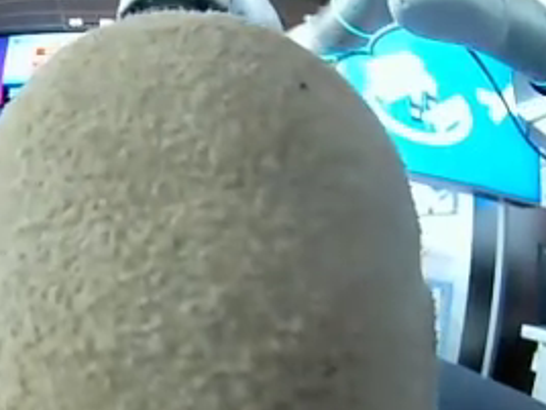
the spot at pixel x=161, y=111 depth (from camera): 65mm
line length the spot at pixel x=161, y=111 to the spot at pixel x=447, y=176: 1739mm
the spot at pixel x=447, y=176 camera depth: 1643mm
